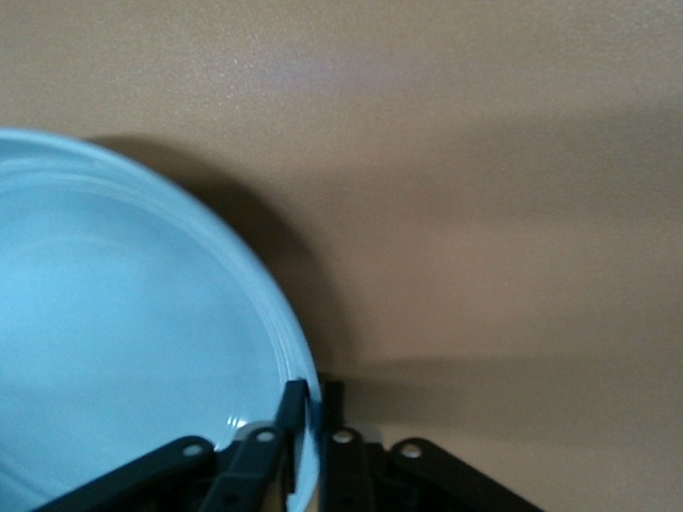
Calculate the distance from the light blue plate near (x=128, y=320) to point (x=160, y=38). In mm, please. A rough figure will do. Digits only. 107
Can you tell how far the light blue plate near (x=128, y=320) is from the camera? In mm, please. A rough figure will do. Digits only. 168
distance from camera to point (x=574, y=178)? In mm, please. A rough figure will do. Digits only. 125
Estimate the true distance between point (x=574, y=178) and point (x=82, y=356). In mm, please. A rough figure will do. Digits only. 203
